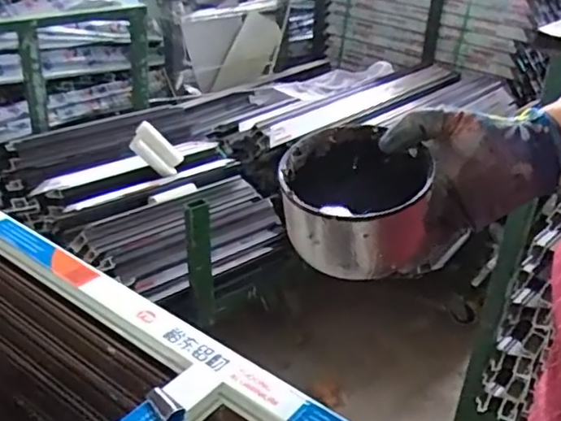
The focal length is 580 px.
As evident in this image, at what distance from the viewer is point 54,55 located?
2485 mm

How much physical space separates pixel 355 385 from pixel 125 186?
857 millimetres

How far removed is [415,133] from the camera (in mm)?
393

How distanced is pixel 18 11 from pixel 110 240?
140.9 centimetres

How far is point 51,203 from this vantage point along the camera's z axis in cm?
153.4

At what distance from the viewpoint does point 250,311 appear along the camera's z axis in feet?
5.973

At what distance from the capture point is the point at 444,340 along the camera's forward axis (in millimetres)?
1788

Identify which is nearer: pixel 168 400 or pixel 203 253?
pixel 168 400

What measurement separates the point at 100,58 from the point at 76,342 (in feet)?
7.956

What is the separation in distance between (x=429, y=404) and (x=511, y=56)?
1.788 m

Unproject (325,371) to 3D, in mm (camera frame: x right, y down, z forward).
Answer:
(133, 474, 1719)

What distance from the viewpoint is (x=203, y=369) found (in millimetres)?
427

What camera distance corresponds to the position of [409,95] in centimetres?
227.4

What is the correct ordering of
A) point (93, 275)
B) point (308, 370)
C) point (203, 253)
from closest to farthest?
1. point (93, 275)
2. point (203, 253)
3. point (308, 370)

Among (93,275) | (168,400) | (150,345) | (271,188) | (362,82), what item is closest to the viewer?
(168,400)

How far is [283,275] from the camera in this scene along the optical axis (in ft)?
5.755

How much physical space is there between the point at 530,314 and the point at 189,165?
0.996 meters

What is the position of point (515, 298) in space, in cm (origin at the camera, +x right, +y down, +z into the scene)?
(42.9, 16.1, 106.6)

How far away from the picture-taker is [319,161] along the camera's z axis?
0.430 metres

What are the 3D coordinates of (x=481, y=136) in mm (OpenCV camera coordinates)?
(136, -50, 395)

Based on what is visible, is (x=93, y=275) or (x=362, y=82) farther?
(x=362, y=82)

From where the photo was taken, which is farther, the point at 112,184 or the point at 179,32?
the point at 179,32

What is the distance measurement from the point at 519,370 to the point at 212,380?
846 mm
